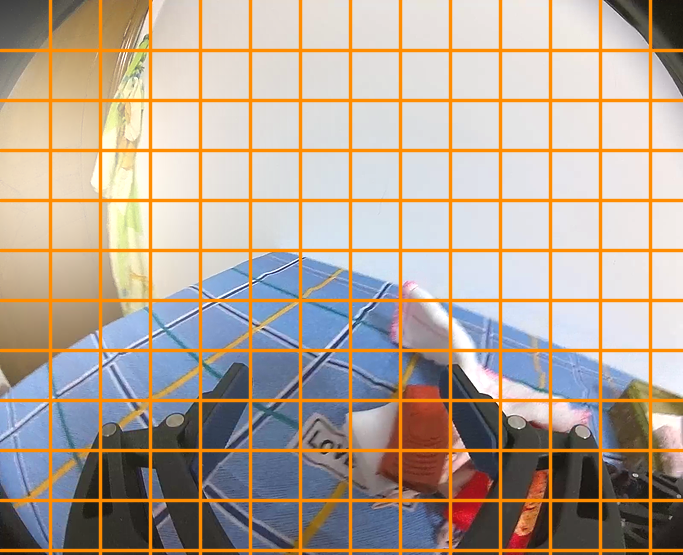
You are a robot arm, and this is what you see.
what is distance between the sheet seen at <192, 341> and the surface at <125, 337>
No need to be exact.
9 cm.
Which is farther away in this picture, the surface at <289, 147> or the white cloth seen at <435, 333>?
The surface at <289, 147>.
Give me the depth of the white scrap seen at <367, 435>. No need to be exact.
15 cm.
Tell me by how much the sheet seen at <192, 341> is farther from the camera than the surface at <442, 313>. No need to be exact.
4 cm.
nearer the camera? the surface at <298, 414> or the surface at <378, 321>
The surface at <298, 414>.
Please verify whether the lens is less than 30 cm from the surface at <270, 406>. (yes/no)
Yes.
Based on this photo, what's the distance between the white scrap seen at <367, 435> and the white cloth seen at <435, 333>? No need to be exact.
10 cm.
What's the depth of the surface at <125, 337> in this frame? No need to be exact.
21 cm.
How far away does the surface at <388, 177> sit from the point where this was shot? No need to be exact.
35 cm.
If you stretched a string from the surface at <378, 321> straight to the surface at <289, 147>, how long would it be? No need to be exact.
33 cm.
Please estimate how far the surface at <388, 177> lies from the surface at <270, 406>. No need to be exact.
32 cm.
